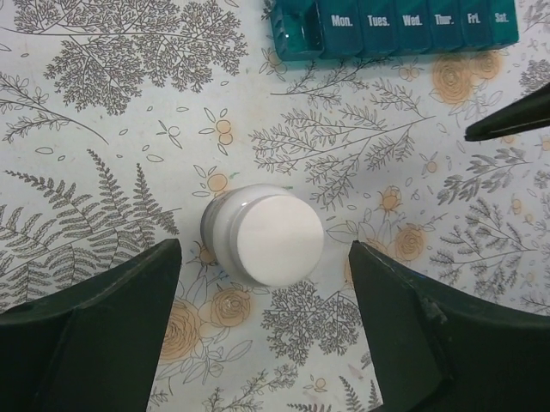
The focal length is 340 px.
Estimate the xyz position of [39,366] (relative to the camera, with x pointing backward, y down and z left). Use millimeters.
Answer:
(-60, 28, 41)

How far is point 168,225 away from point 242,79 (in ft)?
0.351

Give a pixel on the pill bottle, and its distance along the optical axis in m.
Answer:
[268,233], 0.138 m

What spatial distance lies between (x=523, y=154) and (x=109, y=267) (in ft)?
1.149

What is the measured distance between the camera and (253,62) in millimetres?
224

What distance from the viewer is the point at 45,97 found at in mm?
189

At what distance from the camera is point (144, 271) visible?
0.109 m

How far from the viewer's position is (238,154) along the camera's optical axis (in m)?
0.222

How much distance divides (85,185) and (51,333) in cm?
15.2

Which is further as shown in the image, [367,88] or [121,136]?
[367,88]

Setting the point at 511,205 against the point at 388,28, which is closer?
the point at 388,28

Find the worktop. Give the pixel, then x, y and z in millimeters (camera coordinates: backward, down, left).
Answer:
(103, 154), at (-198, -32, 97)

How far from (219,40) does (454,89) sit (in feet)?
0.637

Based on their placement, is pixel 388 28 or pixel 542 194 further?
pixel 542 194

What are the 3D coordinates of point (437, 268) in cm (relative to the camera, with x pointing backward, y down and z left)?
(-27.2, 4.8, -13.8)

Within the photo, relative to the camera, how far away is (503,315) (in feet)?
0.232

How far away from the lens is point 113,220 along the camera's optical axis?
7.88 inches

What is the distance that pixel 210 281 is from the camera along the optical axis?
0.715ft

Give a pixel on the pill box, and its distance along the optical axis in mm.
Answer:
(404, 24), 232 mm

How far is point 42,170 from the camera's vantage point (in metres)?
0.189
